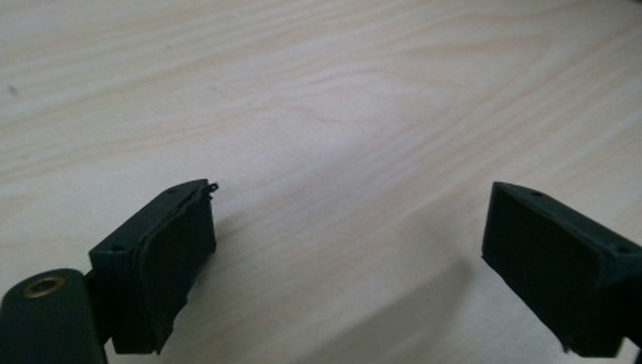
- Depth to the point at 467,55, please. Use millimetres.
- Approx. 140 mm
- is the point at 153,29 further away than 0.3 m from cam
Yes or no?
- No
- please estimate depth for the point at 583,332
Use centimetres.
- Approx. 6 cm
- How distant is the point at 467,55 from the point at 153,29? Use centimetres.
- Approx. 13 cm
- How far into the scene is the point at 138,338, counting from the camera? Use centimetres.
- Approx. 6 cm
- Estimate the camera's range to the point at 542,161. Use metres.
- Approx. 0.12 m
